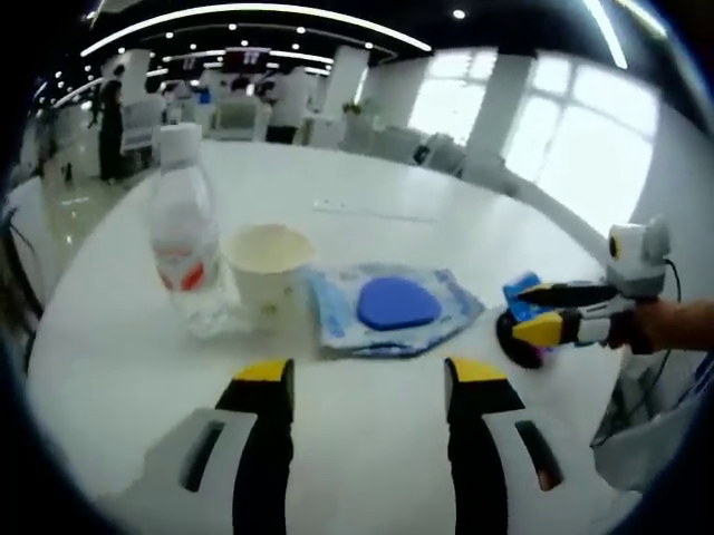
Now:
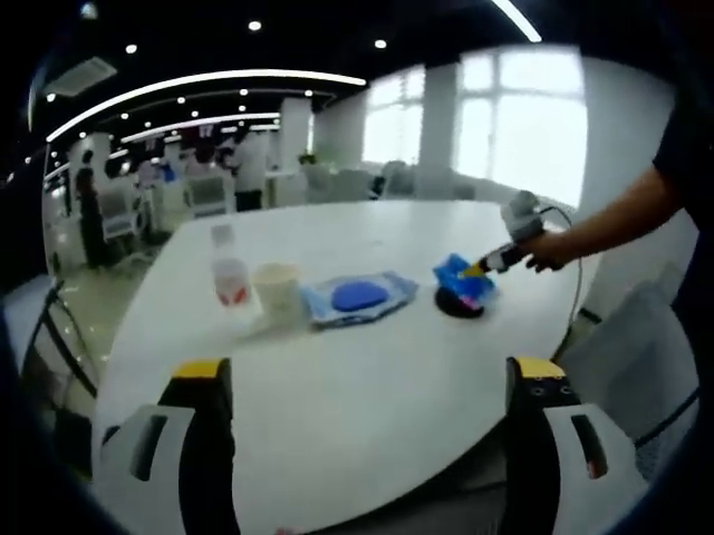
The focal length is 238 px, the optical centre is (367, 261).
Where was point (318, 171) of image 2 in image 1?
[361, 123]
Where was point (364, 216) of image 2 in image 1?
[408, 182]
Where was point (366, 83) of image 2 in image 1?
[431, 50]
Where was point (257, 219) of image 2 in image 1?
[279, 152]
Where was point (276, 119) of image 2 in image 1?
[328, 65]
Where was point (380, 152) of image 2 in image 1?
[429, 122]
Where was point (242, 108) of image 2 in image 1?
[296, 47]
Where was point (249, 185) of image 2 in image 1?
[284, 121]
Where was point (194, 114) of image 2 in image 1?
[244, 43]
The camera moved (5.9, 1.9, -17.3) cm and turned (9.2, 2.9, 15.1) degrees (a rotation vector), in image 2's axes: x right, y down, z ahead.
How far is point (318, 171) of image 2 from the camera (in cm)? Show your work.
Same point in image 1: (361, 123)
Lens distortion: too large to triangulate
Depth ≈ 273.5 cm
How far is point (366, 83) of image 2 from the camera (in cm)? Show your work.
Same point in image 1: (431, 50)
Lens distortion: too large to triangulate
Depth ≈ 399.3 cm
